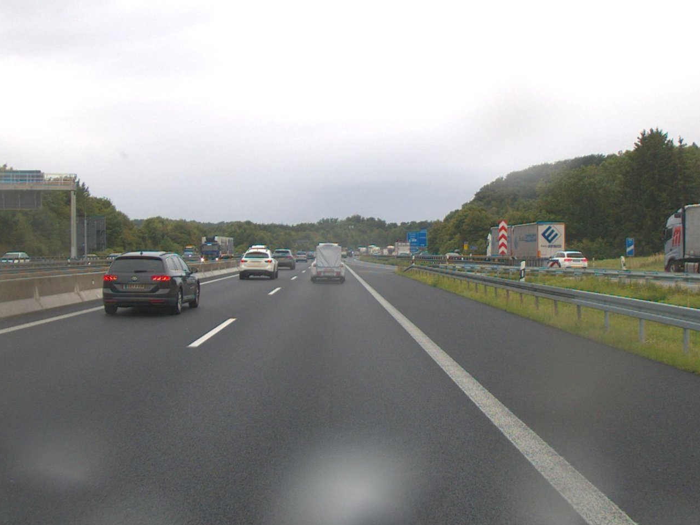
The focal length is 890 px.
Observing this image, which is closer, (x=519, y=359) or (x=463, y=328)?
(x=519, y=359)

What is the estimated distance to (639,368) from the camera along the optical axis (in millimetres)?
12149

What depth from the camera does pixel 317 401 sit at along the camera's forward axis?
30.3ft

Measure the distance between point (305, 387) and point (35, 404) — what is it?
293cm

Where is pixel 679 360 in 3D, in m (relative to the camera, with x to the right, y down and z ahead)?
(4.80, 1.35, 13.02)

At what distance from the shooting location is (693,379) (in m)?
11.1

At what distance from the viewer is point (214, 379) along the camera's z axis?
10.8m

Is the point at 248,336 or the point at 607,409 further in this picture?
the point at 248,336

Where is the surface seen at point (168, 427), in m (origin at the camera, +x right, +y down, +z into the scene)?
(-1.59, 1.38, 7.81)

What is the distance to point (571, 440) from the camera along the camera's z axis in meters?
7.32

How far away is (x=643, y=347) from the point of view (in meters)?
14.4

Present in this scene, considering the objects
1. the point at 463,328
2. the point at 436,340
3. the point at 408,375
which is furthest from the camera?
the point at 463,328

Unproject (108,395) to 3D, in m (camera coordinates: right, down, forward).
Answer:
(-2.57, 1.35, 9.46)

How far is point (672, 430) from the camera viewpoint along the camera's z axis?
7961 millimetres

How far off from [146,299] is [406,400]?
38.3 ft

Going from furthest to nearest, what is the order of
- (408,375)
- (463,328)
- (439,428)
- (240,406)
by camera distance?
(463,328) → (408,375) → (240,406) → (439,428)

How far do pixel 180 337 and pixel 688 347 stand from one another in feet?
27.8

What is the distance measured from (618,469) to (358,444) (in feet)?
6.58

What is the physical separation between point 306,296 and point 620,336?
1615cm

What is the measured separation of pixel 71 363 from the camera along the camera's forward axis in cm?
1202

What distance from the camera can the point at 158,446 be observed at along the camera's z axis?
6989mm

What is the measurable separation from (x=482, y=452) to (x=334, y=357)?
6203mm

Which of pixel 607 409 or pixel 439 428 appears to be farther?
pixel 607 409
